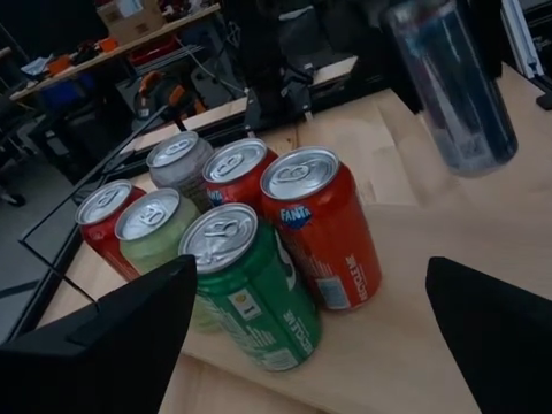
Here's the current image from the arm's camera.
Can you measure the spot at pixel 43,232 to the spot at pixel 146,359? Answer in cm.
313.6 cm
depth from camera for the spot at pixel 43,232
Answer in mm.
2724 mm
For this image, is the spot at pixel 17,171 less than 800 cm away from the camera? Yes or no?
Yes
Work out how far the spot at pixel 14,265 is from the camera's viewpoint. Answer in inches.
99.5 in
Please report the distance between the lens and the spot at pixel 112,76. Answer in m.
3.178 m
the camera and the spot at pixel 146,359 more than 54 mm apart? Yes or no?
Yes
